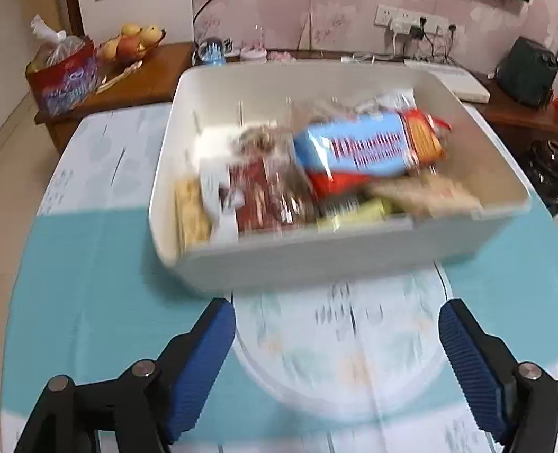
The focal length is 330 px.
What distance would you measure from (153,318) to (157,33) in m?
0.999

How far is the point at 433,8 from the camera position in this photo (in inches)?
40.60

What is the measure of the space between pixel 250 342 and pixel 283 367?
3.3cm

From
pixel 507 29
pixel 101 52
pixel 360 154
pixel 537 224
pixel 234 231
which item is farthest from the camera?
pixel 507 29

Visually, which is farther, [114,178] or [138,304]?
[114,178]

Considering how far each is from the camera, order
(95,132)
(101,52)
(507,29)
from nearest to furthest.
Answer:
(95,132) → (101,52) → (507,29)

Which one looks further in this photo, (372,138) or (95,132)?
(95,132)

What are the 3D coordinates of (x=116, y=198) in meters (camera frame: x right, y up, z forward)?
(-0.187, 0.030, 0.337)

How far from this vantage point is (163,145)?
0.252 meters

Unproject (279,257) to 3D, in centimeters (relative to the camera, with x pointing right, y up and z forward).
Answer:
(0.0, -2.1, 22.0)

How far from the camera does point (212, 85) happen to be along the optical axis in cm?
35.4

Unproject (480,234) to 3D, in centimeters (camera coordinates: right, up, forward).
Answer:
(17.2, -0.7, 24.2)

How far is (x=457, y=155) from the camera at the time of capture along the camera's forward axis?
324mm

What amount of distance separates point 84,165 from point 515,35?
5.773ft

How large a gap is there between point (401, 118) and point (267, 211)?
15.9 centimetres

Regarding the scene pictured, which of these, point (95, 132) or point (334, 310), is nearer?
point (334, 310)

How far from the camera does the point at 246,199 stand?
0.784ft

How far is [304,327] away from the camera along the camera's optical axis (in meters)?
0.255

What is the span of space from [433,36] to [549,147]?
2.317 feet

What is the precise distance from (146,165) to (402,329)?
0.331m

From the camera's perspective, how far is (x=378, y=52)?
4.010 feet

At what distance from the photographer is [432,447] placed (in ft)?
0.614

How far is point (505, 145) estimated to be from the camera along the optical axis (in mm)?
1152
